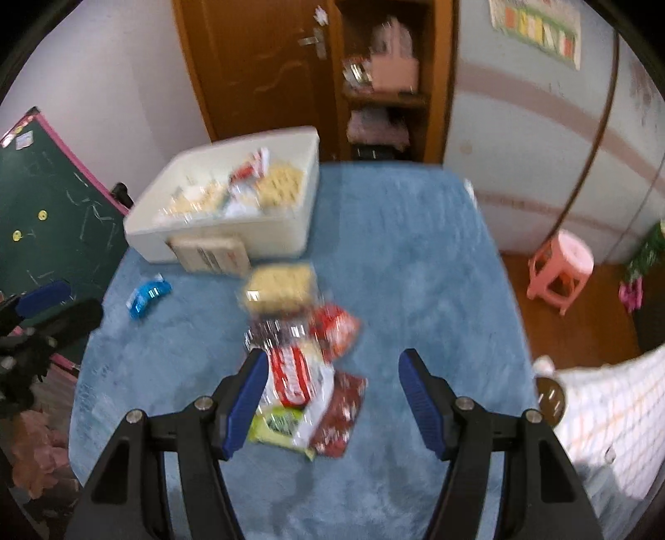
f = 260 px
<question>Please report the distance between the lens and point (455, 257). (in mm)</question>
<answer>Around 320 mm.</answer>
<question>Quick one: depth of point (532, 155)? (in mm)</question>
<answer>I'd estimate 676 mm.</answer>
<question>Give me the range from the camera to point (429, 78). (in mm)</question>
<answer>Approximately 574 mm.</answer>
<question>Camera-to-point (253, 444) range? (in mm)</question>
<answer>I'd estimate 212 mm.</answer>
